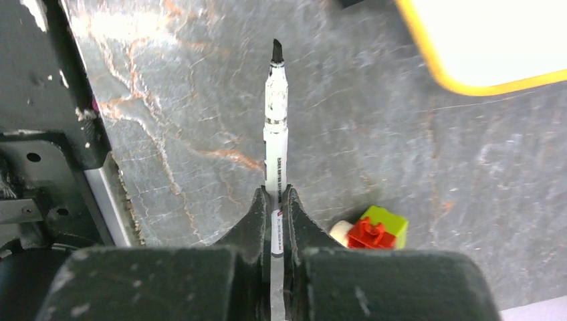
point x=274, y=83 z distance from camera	0.099 metres
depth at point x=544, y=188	0.289 metres
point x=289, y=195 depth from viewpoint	0.123 metres
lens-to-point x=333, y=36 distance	0.161 metres
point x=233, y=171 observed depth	0.198 metres
